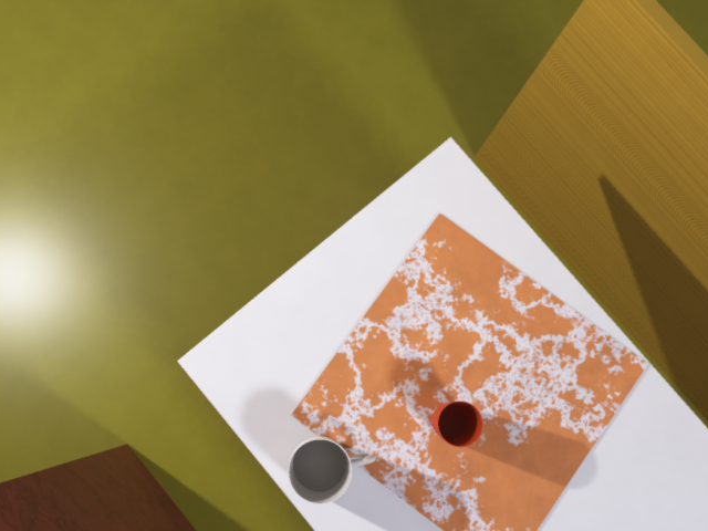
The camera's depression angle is 81°.
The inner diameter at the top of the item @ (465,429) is 2.3 inches.
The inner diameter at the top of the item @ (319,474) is 3.2 inches.
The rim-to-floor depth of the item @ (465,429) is 3.3 inches.
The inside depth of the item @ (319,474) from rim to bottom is 3.7 inches.
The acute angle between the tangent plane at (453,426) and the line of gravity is 90°.
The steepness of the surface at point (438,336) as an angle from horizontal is 0°.
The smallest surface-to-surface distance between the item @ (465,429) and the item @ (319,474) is 3.6 inches.
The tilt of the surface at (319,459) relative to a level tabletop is 0°.
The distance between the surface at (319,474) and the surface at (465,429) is 8.7 inches.
